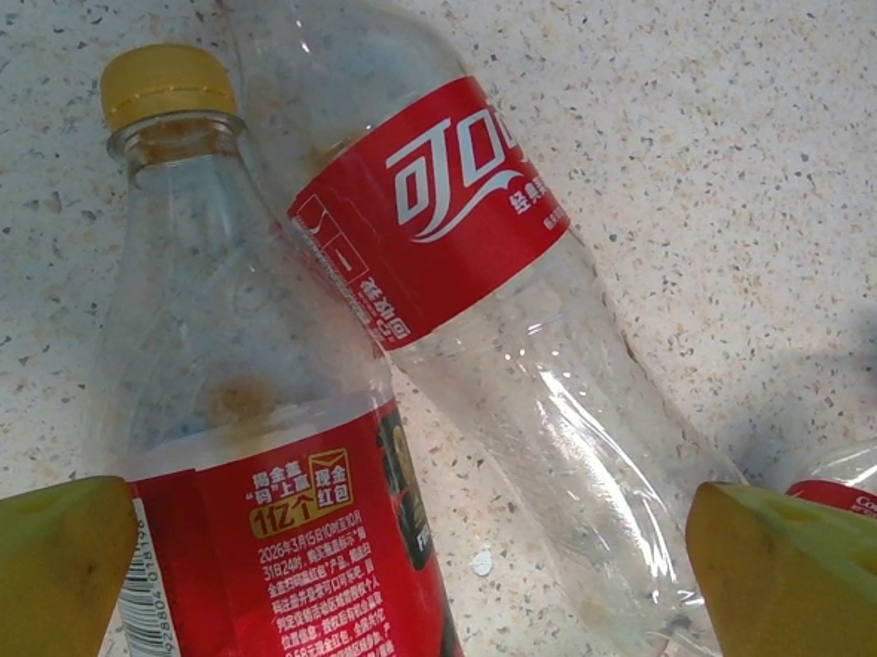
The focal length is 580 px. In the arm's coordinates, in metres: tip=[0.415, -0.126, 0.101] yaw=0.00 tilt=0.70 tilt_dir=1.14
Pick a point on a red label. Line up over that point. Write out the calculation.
Red label: at (433, 211)
Where the gripper would land: (370, 487)
Gap right in the picture ≈ 0.015 m
Gap up in the picture ≈ 0.059 m
Picture right, in the arm's axes = (cos(yaw), sin(yaw)) = (cos(0.00), sin(0.00)) = (1.000, 0.000)
Picture up, in the arm's axes = (-sin(yaw), cos(yaw)) = (0.000, 1.000)
Move = gap right × picture right + gap up × picture up = 0.015 × (1.000, 0.000) + 0.059 × (0.000, 1.000) = (0.015, 0.059) m
New position = tip + move = (0.415, -0.126) + (0.015, 0.059) = (0.430, -0.067) m
Distance to move = √(0.015² + 0.059²) = 0.061 m
Lined up to begin with (within 0.02 m)? 0.061 ≥ 0.02, so no
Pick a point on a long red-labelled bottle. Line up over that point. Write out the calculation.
Long red-labelled bottle: at (409, 188)
Where the gripper would land: (370, 487)
Gap right in the picture ≈ 0.009 m
Gap up in the picture ≈ 0.064 m
Picture right, in the arm's axes = (cos(yaw), sin(yaw)) = (cos(0.00), sin(0.00)) = (1.000, 0.000)
Picture up, in the arm's axes = (-sin(yaw), cos(yaw)) = (0.000, 1.000)
Move = gap right × picture right + gap up × picture up = 0.009 × (1.000, 0.000) + 0.064 × (0.000, 1.000) = (0.009, 0.064) m
New position = tip + move = (0.415, -0.126) + (0.009, 0.064) = (0.424, -0.062) m
Distance to move = √(0.009² + 0.064²) = 0.065 m
Lined up to begin with (within 0.02 m)? 0.065 ≥ 0.02, so no
